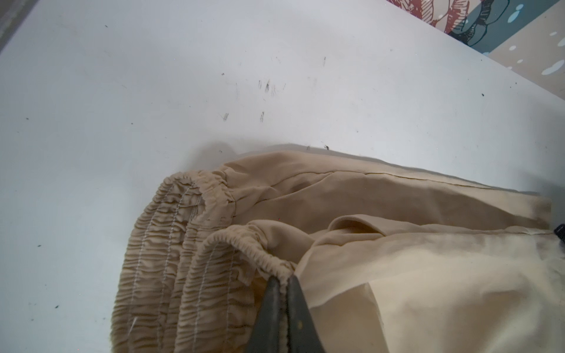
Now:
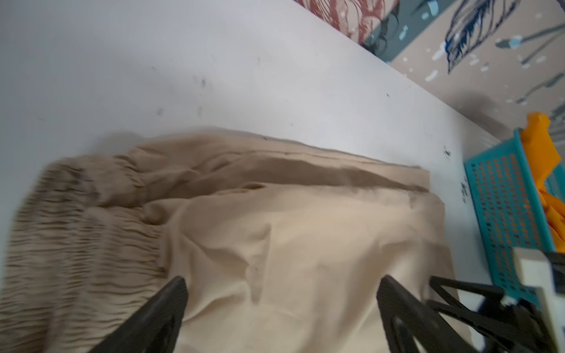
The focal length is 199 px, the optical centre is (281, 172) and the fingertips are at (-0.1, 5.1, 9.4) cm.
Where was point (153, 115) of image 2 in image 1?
[217, 121]
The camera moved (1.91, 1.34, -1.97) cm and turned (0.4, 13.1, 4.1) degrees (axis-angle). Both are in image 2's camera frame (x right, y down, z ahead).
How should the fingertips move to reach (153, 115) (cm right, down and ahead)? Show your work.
Match in image 1: (217, 121)
Lens distortion: small
With the camera's turn undone = (217, 121) rotated by (-0.4, -13.1, -4.1) degrees = (158, 124)
Parallax in y = 124 - 115 = 9 px, too small to triangulate
Depth ≈ 21.0 cm
Right of the camera ≈ -13.5 cm
Down from the camera ≈ -5.6 cm
Offset = (right, down, depth) - fingertips = (-13.5, -5.6, 21.0) - (-0.1, 5.1, 9.4) = (-13.4, -10.7, 11.6) cm
Between the fingers? no
